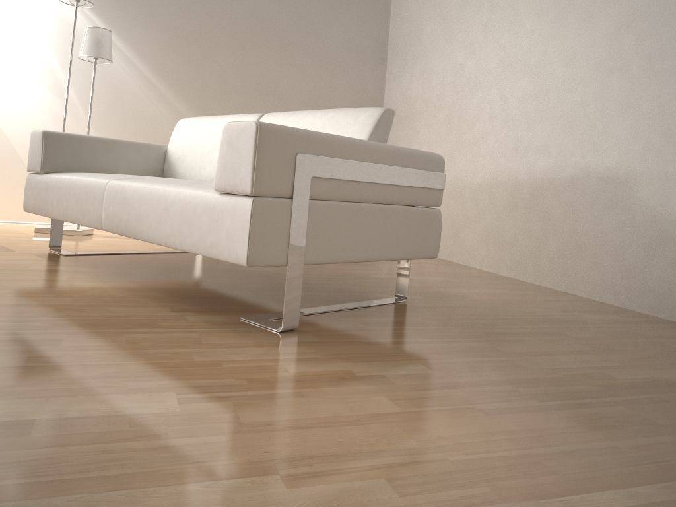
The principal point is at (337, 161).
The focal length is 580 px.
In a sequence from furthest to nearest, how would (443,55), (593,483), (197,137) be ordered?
(443,55) > (197,137) > (593,483)

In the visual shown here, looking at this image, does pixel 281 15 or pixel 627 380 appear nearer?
pixel 627 380

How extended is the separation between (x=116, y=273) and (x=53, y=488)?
1.69m

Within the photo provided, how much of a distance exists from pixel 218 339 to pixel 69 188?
1224mm

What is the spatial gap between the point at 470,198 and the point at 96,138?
2.22m

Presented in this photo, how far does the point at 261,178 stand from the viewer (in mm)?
1546

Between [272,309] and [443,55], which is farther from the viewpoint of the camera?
[443,55]

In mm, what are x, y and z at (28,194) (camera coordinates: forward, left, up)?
(2706, 1451, -156)

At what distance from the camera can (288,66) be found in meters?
4.74

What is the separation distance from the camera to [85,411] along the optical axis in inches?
38.7

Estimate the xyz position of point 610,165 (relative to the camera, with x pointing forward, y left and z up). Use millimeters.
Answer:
(2651, -1249, -20)

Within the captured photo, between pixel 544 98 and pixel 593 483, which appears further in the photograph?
pixel 544 98

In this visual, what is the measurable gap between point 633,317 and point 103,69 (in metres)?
3.71

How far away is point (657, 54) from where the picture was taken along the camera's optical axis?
2.47 m

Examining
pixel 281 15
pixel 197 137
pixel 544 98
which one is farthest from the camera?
pixel 281 15

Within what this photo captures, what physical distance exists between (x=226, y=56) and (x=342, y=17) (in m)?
1.06

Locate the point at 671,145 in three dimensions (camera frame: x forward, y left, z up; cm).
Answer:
(237, -136, 6)

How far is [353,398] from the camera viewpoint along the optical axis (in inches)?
45.2

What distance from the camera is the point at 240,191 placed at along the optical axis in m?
1.56

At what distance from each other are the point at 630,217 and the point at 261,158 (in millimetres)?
1789

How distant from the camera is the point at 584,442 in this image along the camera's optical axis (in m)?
1.02

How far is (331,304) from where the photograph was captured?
207 cm

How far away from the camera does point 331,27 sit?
192 inches
